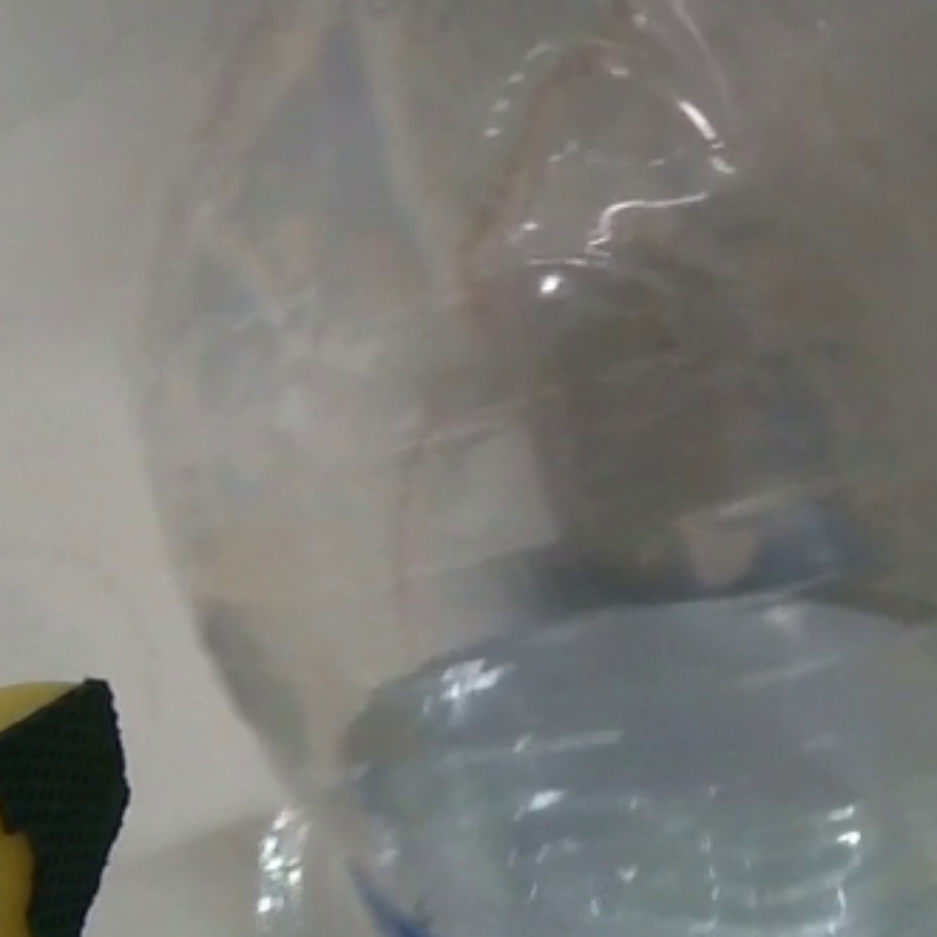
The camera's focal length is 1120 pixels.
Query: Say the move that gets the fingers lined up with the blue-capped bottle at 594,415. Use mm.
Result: 4 left, 18 up
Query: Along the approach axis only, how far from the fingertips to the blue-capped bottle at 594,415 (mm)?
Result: 24
